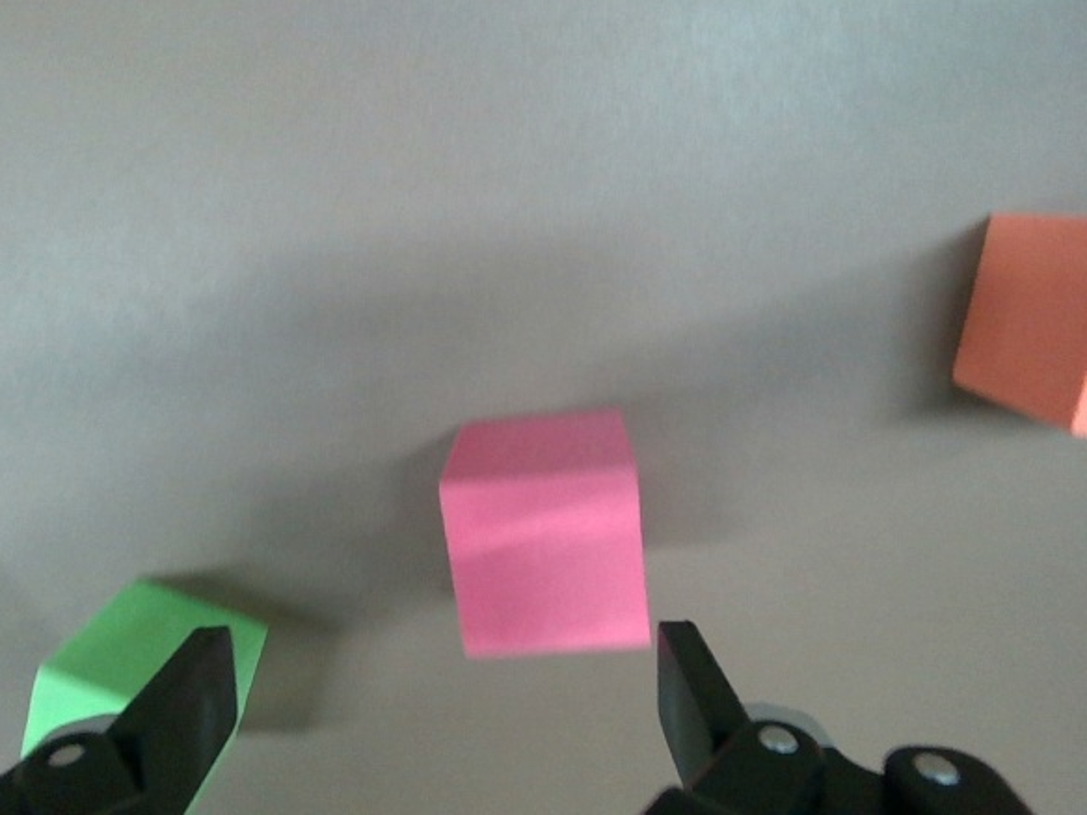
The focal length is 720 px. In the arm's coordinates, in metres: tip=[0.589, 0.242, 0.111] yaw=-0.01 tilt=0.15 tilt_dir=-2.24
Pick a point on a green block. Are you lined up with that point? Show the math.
Green block: pixel (108, 661)
Where the gripper would land: (471, 541)
Gap right in the image ≈ -0.134 m
Gap up in the image ≈ -0.062 m
Image right, in the arm's axes = (cos(yaw), sin(yaw)) = (cos(-0.01), sin(-0.01)) = (1.000, -0.010)
Image up, in the arm's axes = (-sin(yaw), cos(yaw)) = (0.010, 1.000)
Move = gap right × image right + gap up × image up = -0.134 × (1.000, -0.010) + (-0.062) × (0.010, 1.000) = (-0.135, -0.061) m
New position = tip + move = (0.589, 0.242) + (-0.135, -0.061) = (0.454, 0.181) m
Distance to move = √((-0.135)² + (-0.061)²) = 0.148 m
Lined up (within 0.02 m)? 0.148 ≥ 0.02, so no
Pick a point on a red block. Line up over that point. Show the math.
Red block: pixel (1022, 348)
Where the gripper would land: (471, 541)
Gap right in the image ≈ 0.166 m
Gap up in the image ≈ 0.051 m
Image right, in the arm's axes = (cos(yaw), sin(yaw)) = (cos(-0.01), sin(-0.01)) = (1.000, -0.010)
Image up, in the arm's axes = (-sin(yaw), cos(yaw)) = (0.010, 1.000)
Move = gap right × image right + gap up × image up = 0.166 × (1.000, -0.010) + 0.051 × (0.010, 1.000) = (0.167, 0.049) m
New position = tip + move = (0.589, 0.242) + (0.167, 0.049) = (0.756, 0.291) m
Distance to move = √(0.167² + 0.049²) = 0.174 m
Lined up to begin with (within 0.02 m)? 0.174 ≥ 0.02, so no
